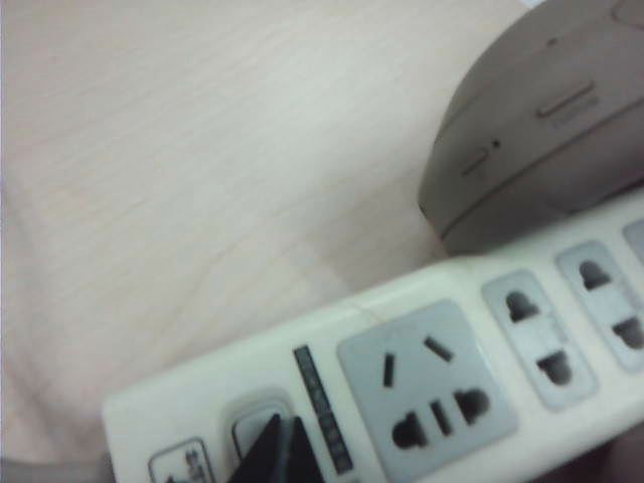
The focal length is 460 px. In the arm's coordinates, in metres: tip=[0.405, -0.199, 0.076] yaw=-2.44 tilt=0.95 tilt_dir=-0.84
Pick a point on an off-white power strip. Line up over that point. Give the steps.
Off-white power strip: pixel (423, 343)
Spot straight below the gripper: (303, 437)
Gap right in the image: about 0.032 m
Gap up in the image: about 0.020 m
Image right, in the arm's axes = (cos(yaw), sin(yaw)) = (cos(-2.44), sin(-2.44)) = (-0.764, -0.645)
Image up, in the arm's axes = (-sin(yaw), cos(yaw)) = (0.645, -0.764)
Move = gap right * image right + gap up * image up = 0.032 * (-0.764, -0.645) + 0.020 * (0.645, -0.764) = (-0.012, -0.036) m
Target = tip + move = (0.405, -0.199) + (-0.012, -0.036) = (0.393, -0.235) m
Distance to move = sqrt((-0.012)^2 + (-0.036)^2) = 0.038 m
Lined up before the move (within 0.02 m)? 0.038 >= 0.02, so no
